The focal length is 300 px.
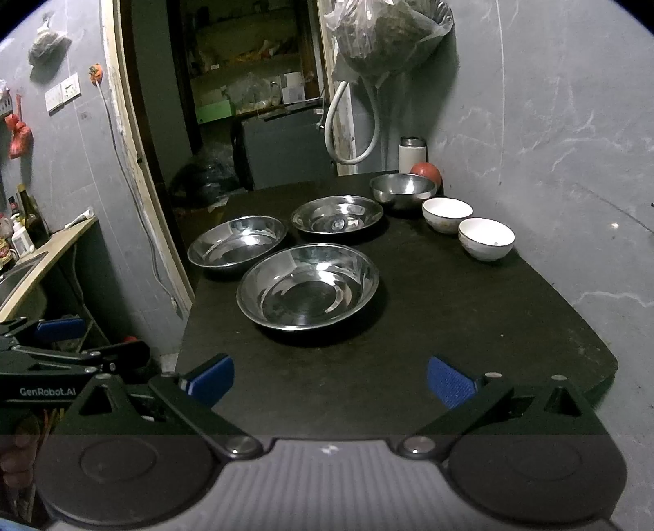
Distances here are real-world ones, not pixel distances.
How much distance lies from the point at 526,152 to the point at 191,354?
1.677ft

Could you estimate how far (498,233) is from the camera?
1.340 ft

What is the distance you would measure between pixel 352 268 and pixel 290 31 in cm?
215.5

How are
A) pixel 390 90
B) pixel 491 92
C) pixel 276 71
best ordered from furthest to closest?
1. pixel 276 71
2. pixel 390 90
3. pixel 491 92

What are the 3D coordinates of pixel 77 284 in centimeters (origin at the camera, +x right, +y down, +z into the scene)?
(-99.7, 0.7, 87.6)

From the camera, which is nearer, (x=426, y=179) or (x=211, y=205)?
(x=426, y=179)

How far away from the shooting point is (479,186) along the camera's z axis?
0.478m

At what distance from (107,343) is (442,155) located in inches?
56.91

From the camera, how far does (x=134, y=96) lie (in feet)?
2.468

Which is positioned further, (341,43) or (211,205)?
(211,205)

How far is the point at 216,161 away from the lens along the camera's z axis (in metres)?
1.814

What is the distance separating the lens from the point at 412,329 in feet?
1.025

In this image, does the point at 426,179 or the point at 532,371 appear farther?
the point at 426,179

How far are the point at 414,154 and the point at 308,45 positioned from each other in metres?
1.718

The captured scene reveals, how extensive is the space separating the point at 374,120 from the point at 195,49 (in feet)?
5.553

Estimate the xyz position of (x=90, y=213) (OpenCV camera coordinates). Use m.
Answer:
(-0.920, -0.267, 0.863)

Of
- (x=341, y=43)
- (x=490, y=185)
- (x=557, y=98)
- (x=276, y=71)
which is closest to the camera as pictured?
(x=557, y=98)

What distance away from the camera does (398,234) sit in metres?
0.481

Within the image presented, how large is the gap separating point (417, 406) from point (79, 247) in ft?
4.320

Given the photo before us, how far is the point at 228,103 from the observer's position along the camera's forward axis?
5.692ft

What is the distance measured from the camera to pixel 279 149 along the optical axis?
1.246 m

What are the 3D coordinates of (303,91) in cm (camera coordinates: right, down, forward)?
(-19.7, -134.8, 182.2)

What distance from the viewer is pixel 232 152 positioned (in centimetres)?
183.4
